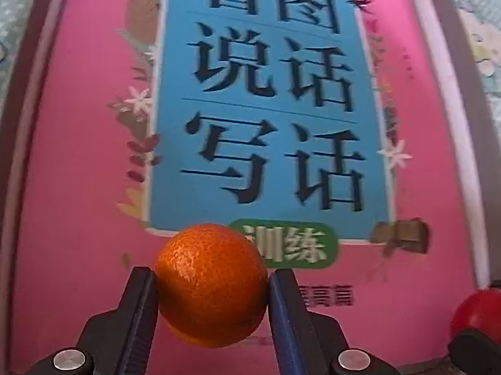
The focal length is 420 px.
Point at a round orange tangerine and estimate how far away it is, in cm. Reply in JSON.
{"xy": [212, 283], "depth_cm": 11.3}
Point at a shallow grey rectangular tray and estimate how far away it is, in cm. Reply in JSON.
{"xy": [450, 61], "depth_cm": 21.8}
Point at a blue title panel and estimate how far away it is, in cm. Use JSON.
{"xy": [266, 88], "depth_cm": 19.0}
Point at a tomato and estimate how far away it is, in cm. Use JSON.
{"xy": [484, 316], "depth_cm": 13.8}
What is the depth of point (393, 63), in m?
0.220
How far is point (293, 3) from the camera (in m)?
0.215
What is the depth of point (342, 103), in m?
0.199
